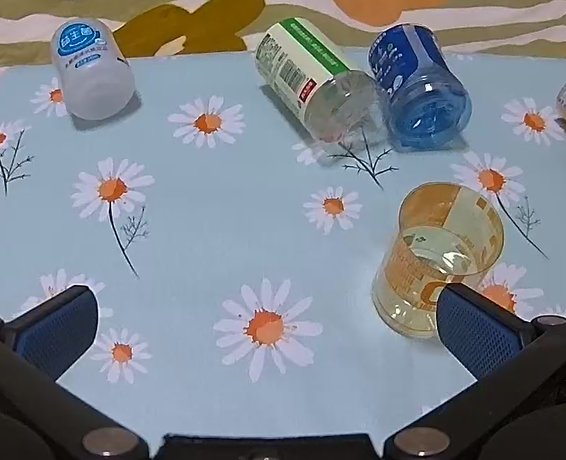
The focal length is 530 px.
how far between the daisy-print table at (207, 231) and point (441, 110)
Answer in centimetres.
19.4 cm
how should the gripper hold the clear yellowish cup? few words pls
gently, by the sides, kept upright
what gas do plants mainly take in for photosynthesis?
carbon dioxide
Next, the distance between point (45, 198) and point (119, 270). Answer in centimetres.
9.1 cm
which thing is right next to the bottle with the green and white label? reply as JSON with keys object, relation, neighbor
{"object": "green and white labeled bottle", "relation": "next to", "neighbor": "blue bottle"}
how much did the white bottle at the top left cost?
Can't tell, the photo doesn't show what it cost.
